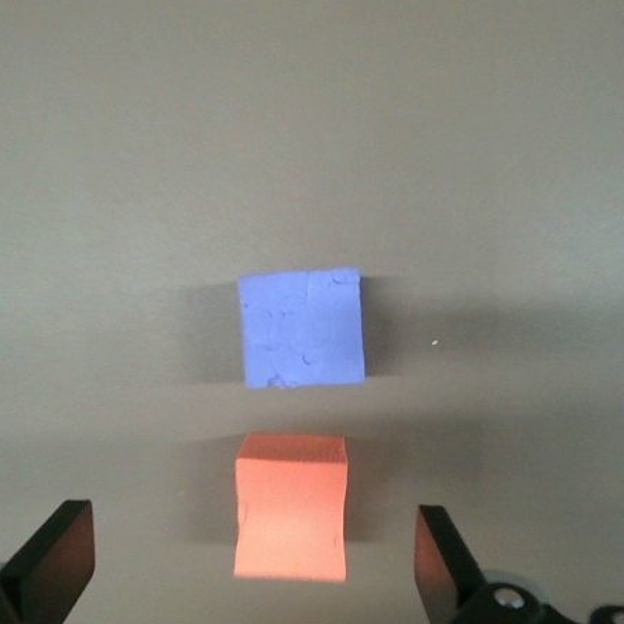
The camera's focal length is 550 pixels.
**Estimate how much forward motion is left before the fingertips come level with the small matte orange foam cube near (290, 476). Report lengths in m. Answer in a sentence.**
Counting only the direction the gripper points, the small matte orange foam cube near (290, 476) is ahead of the jaw tips by 0.118 meters.

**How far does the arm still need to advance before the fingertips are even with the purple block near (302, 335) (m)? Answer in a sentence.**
Along the gripper's pointing direction, the purple block near (302, 335) lies ahead of the fingertips by 0.116 meters.

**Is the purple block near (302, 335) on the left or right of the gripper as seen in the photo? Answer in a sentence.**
The purple block near (302, 335) is positioned to the gripper's right.

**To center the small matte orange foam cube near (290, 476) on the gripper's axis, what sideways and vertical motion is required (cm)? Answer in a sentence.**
The gripper should go 1.0 centimeters to the right and 2.5 centimeters down.

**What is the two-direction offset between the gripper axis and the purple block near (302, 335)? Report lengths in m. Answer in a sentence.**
It's 0.017 meters to the right and 0.049 meters up in the gripper's frame.

